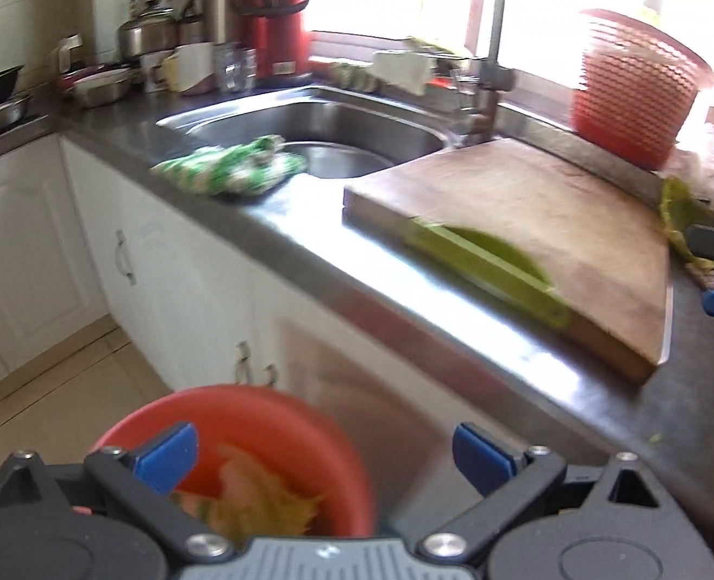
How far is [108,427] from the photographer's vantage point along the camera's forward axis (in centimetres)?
83.0

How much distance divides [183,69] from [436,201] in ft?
2.012

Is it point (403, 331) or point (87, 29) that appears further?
point (87, 29)

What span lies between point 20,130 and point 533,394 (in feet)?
3.315

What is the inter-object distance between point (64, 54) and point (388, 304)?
1.218 meters

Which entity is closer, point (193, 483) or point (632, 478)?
point (632, 478)

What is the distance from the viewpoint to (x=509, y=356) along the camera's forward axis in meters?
0.213

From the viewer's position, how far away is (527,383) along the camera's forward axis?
0.199 m

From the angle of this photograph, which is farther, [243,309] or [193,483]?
[243,309]

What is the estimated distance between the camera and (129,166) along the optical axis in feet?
1.392

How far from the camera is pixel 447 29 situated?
0.684 metres

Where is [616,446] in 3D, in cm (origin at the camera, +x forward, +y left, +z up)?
(16.9, -13.8, -7.7)

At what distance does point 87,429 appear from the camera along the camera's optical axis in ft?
2.667

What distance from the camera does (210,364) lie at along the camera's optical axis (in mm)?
578

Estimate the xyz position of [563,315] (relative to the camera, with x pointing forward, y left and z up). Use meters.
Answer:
(0.225, -0.126, -0.013)

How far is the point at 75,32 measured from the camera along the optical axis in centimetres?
83.7

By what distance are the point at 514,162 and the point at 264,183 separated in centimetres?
29.6

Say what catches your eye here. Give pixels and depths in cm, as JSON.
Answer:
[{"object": "orange bin", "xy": [243, 418], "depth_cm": 28.4}, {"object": "cabbage leaf", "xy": [260, 505], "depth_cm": 29.8}]
